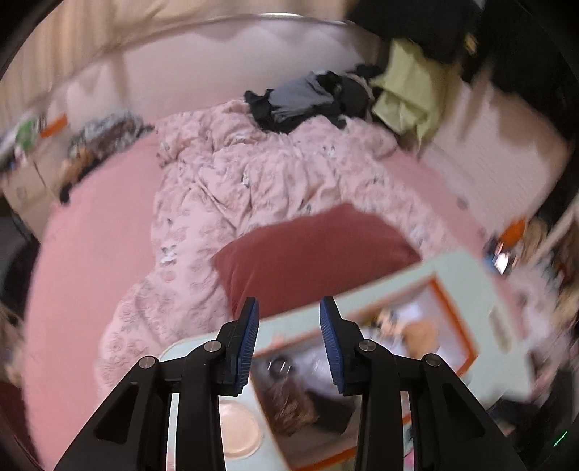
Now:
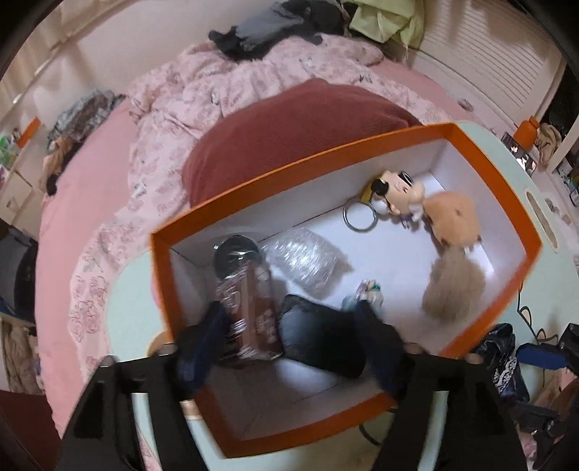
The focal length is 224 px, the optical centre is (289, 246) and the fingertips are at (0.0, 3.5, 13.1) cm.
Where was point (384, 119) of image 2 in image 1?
[390, 257]
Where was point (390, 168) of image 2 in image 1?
[385, 306]
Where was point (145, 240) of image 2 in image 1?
[181, 316]
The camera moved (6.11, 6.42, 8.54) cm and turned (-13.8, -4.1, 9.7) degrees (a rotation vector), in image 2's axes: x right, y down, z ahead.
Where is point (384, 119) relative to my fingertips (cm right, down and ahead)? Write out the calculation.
Match in image 1: (390, 257)
Lens distortion: too large to triangulate
Depth ≈ 21.5 cm
Right of the camera ≈ 11.2 cm
Down from the camera ≈ -15.0 cm
Offset = (right, down, depth) - fingertips = (11.2, -15.0, 21.5) - (0.0, 3.5, 13.1) = (11.2, -18.5, 8.4) cm
Would the fingertips close on that exact spot? no
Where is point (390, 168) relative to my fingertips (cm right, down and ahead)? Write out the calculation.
Match in image 1: (385, 306)
Lens distortion: too large to triangulate
Depth ≈ 15.6 cm
Right of the camera ≈ 8.0 cm
Down from the camera ≈ -6.2 cm
Offset = (right, down, depth) - fingertips = (8.0, -6.2, 15.6) - (0.0, 3.5, 13.1) = (8.0, -9.7, 2.5) cm
Would the fingertips close on that exact spot? no
